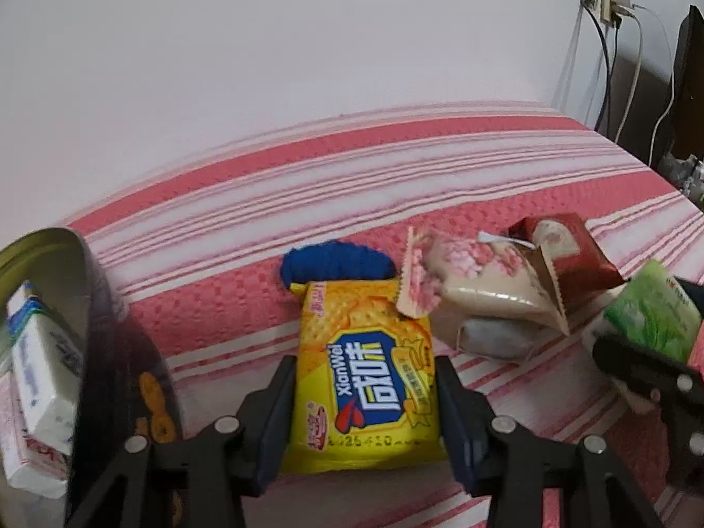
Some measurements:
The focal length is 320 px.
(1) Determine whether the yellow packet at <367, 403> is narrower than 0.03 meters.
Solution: no
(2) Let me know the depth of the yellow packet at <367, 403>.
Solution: Somewhere near 9.0 centimeters.
